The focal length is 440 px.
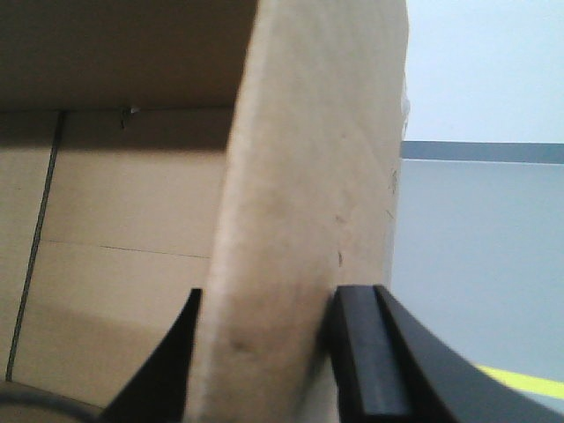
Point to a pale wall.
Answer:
(484,70)

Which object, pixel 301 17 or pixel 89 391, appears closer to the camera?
pixel 301 17

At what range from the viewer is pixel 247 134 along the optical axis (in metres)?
0.080

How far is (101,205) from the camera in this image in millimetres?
400

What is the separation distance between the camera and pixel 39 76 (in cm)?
35.2

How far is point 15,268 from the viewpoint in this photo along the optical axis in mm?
417

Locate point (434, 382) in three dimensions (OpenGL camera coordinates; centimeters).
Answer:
(2.3, -2.8, -6.7)

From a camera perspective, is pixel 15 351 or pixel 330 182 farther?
pixel 15 351

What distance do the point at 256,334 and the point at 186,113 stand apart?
0.340 m

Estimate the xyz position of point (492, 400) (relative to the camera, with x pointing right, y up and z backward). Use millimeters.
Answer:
(30, -29, -63)

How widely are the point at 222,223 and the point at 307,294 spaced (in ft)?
0.102

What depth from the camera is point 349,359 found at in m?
0.083

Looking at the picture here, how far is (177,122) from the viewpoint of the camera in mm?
393

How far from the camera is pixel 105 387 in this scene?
359 millimetres

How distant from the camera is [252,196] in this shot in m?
0.079

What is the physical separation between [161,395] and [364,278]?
0.097 m

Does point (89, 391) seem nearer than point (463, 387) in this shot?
No

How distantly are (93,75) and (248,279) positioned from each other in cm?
31.8
